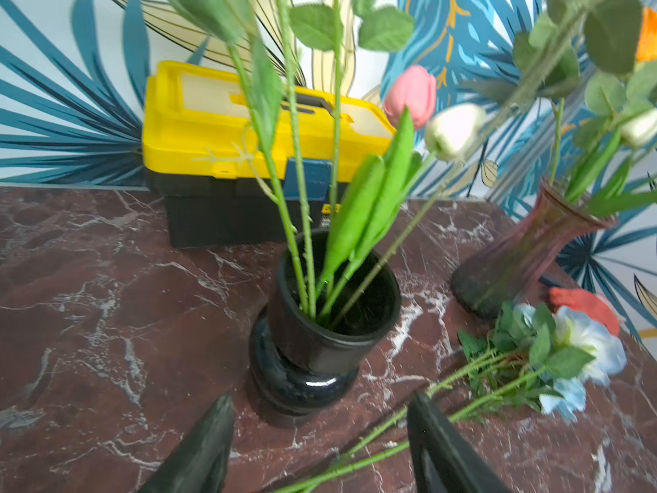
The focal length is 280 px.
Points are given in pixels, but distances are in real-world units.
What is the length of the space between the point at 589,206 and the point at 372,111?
329mm

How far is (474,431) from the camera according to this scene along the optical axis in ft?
1.147

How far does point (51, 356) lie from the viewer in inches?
10.17

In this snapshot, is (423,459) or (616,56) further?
(616,56)

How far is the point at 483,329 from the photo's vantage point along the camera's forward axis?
0.473 metres

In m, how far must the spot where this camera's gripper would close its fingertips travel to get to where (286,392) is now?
0.146

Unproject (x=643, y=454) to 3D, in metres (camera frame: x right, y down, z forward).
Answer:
(0.456, 0.282, 0.412)

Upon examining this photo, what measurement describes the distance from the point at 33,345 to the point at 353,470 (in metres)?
0.334

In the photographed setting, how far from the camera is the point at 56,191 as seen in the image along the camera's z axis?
37.9 centimetres

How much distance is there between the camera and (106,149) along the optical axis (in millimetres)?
404

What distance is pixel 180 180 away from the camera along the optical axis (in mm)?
289

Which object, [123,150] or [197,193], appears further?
[123,150]

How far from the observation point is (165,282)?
13.53 inches

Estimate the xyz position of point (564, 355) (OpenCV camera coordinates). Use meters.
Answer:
(0.316, 0.137, 0.378)

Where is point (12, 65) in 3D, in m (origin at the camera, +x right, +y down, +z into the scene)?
(-0.370, -0.198, 0.312)

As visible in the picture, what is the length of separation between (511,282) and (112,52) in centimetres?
62.9

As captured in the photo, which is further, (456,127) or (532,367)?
(532,367)

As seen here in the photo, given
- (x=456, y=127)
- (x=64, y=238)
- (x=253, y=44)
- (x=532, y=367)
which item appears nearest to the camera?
(x=253, y=44)

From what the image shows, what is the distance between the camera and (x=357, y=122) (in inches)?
16.27

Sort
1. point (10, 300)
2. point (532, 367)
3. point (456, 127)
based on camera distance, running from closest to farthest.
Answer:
point (456, 127) < point (10, 300) < point (532, 367)

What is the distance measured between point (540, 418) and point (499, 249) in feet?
0.748

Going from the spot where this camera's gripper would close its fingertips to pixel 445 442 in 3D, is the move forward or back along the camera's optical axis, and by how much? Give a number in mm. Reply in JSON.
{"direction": "back", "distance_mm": 24}

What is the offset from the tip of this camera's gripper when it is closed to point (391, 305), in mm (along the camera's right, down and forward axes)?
(47, -11, 104)

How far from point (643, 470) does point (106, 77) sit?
880mm

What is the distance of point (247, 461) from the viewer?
0.257m

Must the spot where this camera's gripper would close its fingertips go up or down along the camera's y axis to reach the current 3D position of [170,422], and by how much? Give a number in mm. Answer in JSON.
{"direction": "down", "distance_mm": 105}

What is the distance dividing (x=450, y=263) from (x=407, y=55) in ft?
1.219
